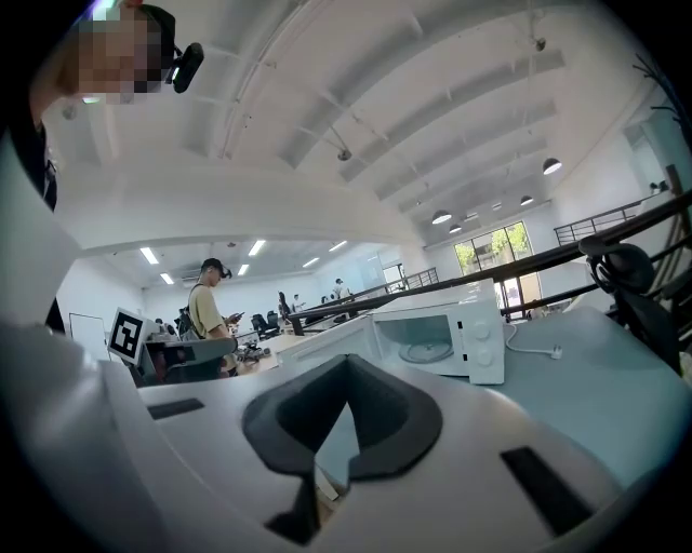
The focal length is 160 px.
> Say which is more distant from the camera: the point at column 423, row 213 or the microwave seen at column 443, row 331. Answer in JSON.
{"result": "point at column 423, row 213"}
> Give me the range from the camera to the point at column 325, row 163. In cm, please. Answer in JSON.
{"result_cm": 295.8}
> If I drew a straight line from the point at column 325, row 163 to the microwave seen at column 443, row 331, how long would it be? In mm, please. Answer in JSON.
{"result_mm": 3533}
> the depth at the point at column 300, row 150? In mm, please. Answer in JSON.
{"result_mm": 2385}
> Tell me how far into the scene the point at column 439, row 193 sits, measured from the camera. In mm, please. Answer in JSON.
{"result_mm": 4277}
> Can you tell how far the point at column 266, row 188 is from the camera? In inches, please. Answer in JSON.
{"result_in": 89.4}
